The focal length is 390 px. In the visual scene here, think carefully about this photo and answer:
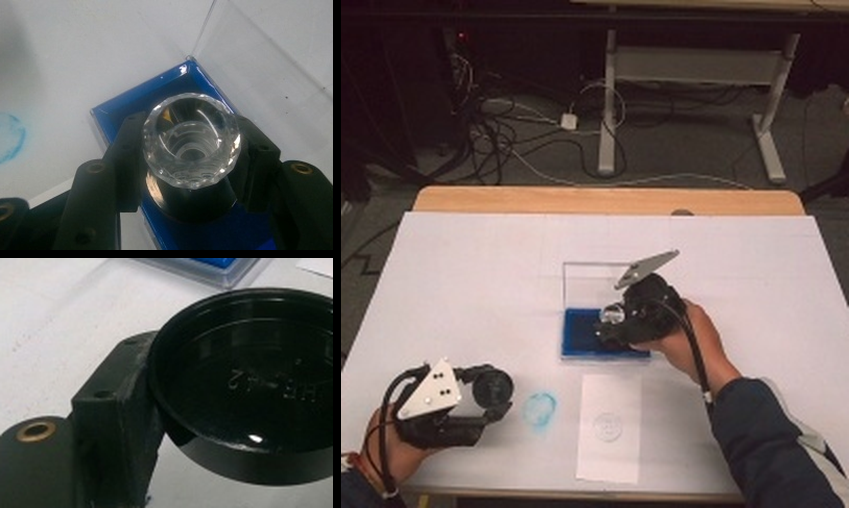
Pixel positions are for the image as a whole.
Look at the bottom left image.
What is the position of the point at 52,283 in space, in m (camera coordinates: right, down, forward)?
(-0.067, -0.060, 0.250)

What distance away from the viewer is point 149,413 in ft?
0.31

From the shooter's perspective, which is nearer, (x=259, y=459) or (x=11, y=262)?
(x=259, y=459)

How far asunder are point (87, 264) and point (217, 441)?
20.5 centimetres

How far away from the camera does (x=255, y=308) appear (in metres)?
0.11

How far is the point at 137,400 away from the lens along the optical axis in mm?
84

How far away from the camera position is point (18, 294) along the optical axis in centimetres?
25.2

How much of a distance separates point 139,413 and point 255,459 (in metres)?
0.03

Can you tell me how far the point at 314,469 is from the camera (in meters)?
0.08

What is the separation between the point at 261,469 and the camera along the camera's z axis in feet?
0.26

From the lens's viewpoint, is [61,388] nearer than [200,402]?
No

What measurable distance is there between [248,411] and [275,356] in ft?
0.07

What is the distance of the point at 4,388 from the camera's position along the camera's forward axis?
206 mm

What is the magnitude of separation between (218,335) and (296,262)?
0.12 meters

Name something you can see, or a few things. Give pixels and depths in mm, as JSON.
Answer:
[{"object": "round black cap", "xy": [268, 386], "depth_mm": 100}]

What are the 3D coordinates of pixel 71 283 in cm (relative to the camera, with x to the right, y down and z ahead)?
(-5.4, -5.9, 24.6)

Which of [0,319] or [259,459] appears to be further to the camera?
[0,319]

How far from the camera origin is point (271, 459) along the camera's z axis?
0.07 metres
